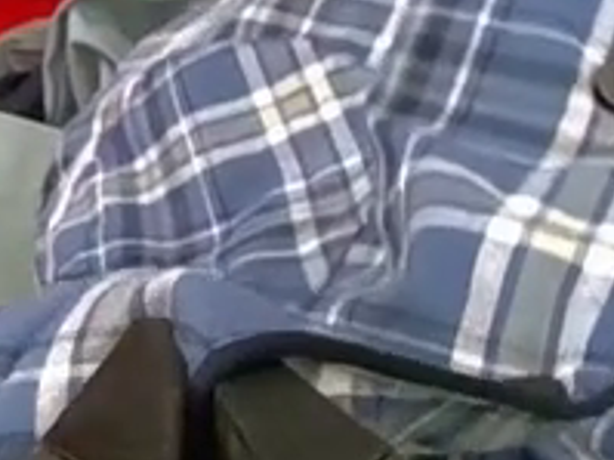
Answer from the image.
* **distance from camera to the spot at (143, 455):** 7.4 centimetres
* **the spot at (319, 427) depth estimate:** 8.2 centimetres
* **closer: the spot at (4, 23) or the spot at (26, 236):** the spot at (26, 236)
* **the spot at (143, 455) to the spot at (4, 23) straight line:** 67.2 centimetres
